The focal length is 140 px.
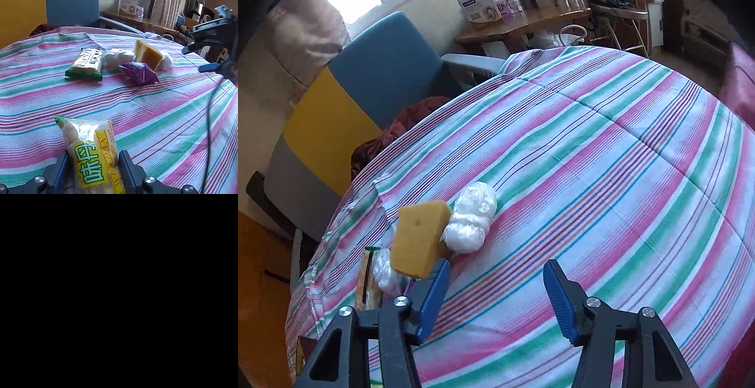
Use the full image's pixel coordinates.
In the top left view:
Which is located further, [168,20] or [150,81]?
[168,20]

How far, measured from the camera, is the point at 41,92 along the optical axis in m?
0.17

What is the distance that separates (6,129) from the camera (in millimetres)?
108

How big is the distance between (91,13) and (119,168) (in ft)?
3.23

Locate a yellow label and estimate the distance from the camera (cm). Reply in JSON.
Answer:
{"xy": [95, 169], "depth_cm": 8.3}

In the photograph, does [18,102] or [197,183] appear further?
[18,102]

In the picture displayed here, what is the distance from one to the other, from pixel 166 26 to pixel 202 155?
1.61 metres

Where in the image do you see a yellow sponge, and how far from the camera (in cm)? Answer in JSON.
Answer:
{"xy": [147, 55], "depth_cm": 25.9}

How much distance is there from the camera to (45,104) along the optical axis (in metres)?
0.15

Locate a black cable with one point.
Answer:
(208, 128)

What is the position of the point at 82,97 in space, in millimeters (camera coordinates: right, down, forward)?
(-49, 1, 181)

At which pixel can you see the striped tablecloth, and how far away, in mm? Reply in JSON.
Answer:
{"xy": [7, 107], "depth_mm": 134}

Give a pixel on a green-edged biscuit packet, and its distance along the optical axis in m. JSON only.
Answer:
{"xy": [85, 64], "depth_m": 0.220}

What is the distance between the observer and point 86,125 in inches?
4.33

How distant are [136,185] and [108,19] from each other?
1022 mm

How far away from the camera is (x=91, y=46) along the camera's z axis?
1.092 feet

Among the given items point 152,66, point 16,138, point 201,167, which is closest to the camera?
point 16,138

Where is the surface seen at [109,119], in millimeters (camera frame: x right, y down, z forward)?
(-11, 27, 160)

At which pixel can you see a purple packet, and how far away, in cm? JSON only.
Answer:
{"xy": [139, 72], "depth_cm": 21.8}

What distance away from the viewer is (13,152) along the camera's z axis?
93mm

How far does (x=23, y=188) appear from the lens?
49mm

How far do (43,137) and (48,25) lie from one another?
1.900 feet

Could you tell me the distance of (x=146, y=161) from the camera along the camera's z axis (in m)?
0.13
